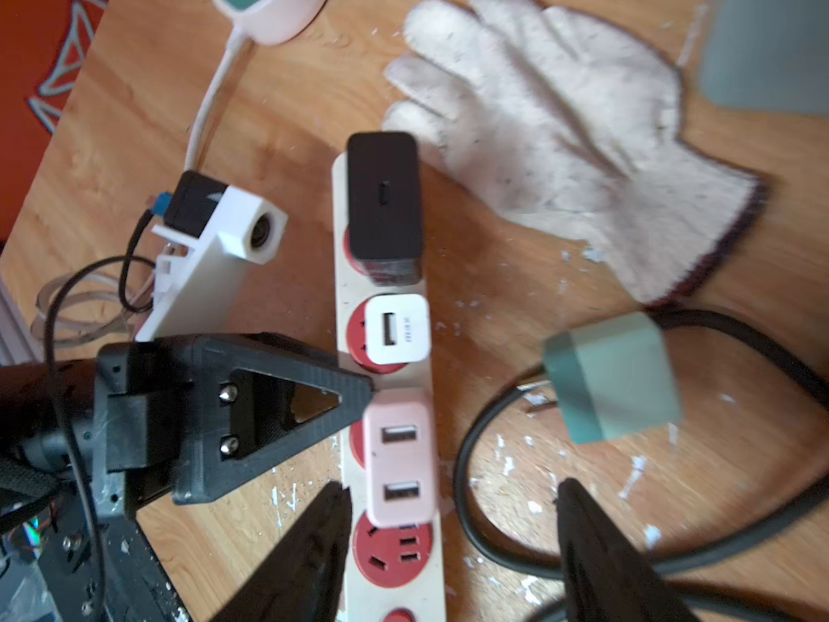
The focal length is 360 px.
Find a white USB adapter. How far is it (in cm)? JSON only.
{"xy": [397, 327], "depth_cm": 14.3}
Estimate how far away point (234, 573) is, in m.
0.244
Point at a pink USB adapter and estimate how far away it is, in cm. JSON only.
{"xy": [400, 455], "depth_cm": 12.7}
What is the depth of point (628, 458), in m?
0.165
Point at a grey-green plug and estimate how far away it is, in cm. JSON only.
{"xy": [613, 377], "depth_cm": 14.2}
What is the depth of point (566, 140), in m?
0.170
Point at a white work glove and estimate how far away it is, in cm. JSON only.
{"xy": [547, 125], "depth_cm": 17.3}
